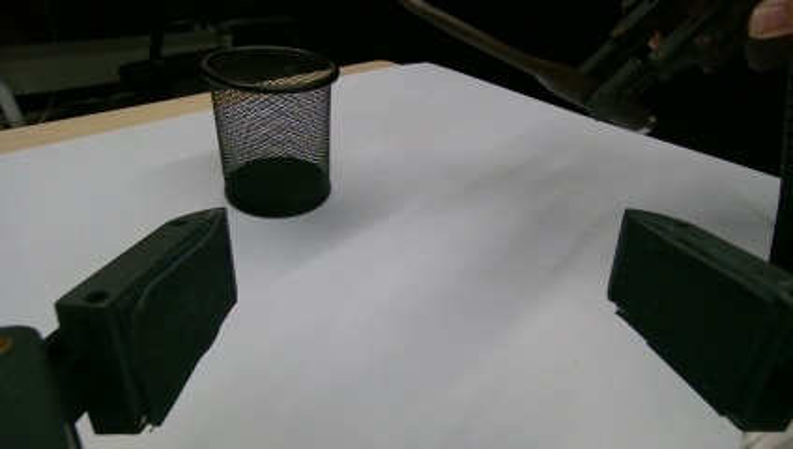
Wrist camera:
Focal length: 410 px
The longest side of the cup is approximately 12.7 cm.
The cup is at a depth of 28.4 cm.
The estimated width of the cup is 7.3 cm.
